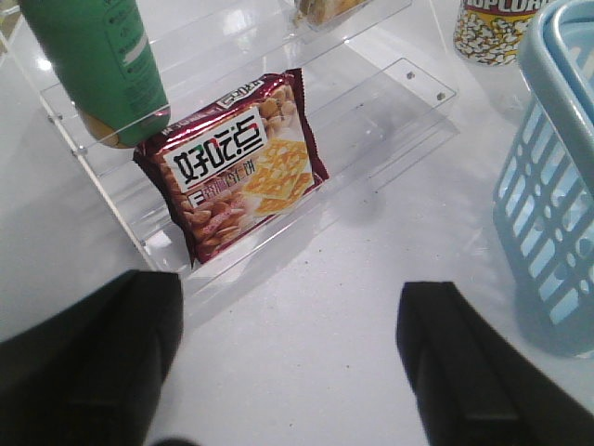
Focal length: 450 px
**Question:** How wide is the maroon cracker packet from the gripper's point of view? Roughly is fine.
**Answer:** 136 mm.

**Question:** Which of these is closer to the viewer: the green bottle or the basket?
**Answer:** The green bottle.

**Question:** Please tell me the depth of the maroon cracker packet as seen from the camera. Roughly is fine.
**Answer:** 352 mm.

